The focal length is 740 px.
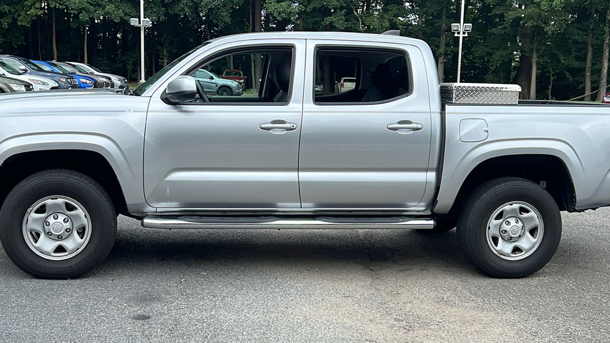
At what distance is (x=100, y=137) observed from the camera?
5.52 m

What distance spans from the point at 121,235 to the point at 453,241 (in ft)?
10.9

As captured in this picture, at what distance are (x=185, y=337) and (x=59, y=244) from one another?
165 centimetres

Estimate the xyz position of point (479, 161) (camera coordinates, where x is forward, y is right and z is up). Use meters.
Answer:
(5.83, 1.36, 0.08)

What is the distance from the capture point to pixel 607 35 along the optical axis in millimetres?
41140

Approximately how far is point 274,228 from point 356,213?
28.7 inches

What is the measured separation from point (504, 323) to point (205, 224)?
2.27m

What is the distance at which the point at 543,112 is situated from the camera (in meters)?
5.96

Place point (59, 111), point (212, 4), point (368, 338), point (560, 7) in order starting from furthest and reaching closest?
1. point (212, 4)
2. point (560, 7)
3. point (59, 111)
4. point (368, 338)

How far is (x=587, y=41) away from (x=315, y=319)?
4163cm

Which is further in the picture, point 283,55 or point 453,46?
point 453,46

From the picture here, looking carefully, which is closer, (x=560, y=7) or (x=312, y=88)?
(x=312, y=88)

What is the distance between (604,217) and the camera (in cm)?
882

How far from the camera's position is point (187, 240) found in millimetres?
7157

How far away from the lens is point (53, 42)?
158 feet

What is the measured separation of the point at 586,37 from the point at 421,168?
40101mm

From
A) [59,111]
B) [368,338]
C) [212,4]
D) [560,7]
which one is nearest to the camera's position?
[368,338]

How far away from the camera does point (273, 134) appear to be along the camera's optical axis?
5687 millimetres

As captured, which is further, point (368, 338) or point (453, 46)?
point (453, 46)

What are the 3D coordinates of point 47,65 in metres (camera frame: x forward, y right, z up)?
(30.68, -10.79, 4.44)

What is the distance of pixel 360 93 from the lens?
618 centimetres

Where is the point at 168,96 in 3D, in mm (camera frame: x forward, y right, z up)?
(5633, -1048, 570)

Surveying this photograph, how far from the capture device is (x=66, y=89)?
20.9 feet
